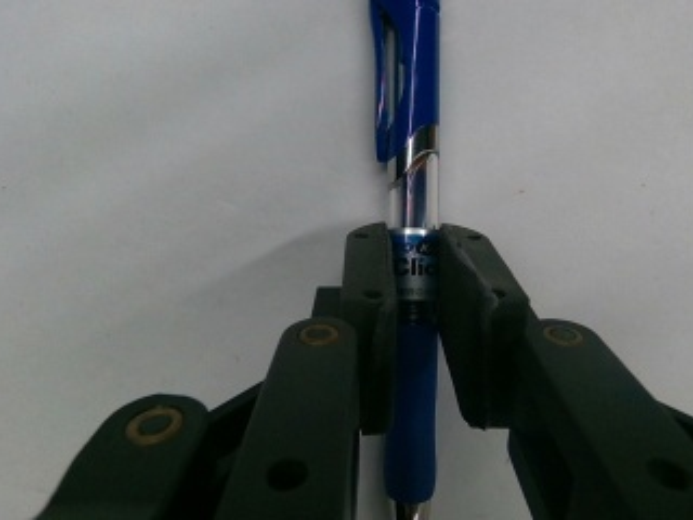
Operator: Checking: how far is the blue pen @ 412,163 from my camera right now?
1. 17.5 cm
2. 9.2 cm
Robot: 2
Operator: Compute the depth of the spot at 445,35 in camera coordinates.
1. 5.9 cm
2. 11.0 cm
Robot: 2
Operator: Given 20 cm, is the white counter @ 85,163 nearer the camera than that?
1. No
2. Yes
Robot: 2
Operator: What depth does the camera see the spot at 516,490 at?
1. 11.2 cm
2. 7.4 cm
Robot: 1
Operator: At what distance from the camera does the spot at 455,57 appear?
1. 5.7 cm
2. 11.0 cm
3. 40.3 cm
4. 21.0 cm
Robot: 2
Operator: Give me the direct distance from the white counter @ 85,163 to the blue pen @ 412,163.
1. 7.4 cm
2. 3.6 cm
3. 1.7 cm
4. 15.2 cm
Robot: 1
